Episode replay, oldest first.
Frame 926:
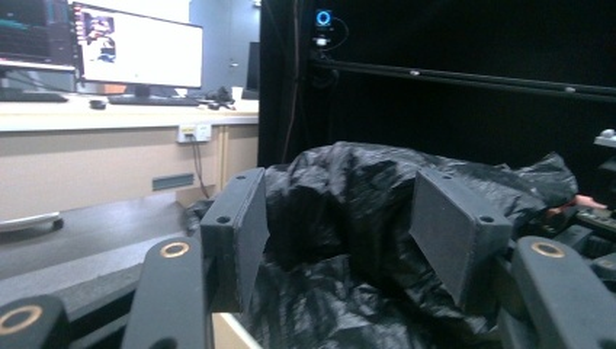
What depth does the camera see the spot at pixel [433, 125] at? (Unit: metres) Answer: 1.29 m
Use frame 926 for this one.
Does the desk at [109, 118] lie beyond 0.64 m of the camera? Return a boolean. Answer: true
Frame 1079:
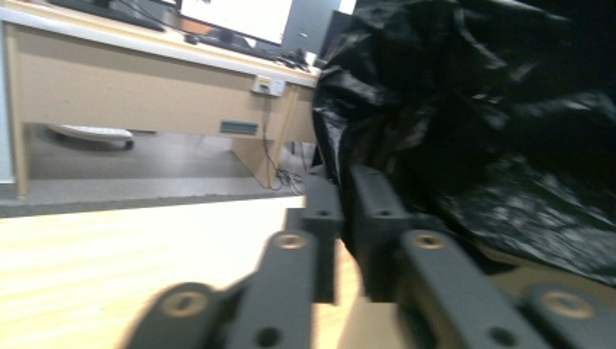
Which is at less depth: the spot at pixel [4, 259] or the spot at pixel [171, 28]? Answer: the spot at pixel [4, 259]
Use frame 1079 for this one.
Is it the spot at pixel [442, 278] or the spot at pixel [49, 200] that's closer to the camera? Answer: the spot at pixel [442, 278]
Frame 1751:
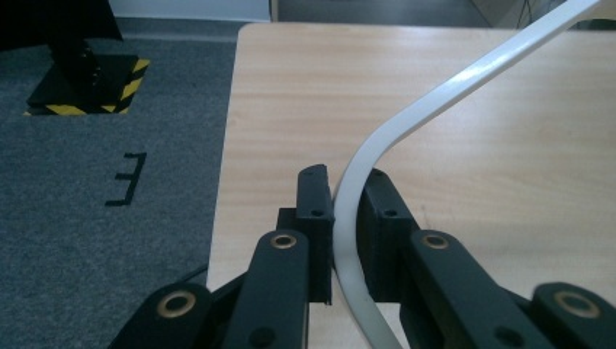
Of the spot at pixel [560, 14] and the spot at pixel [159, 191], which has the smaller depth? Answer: the spot at pixel [560, 14]
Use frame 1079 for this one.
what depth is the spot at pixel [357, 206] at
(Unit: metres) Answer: 0.09 m
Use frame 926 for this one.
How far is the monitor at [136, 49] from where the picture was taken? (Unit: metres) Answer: 1.65 m
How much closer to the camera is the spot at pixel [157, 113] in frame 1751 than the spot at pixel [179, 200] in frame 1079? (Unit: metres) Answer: 0.45 m
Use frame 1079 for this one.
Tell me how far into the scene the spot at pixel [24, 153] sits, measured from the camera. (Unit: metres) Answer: 1.25 m
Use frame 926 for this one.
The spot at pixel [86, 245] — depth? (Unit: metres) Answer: 1.64 m
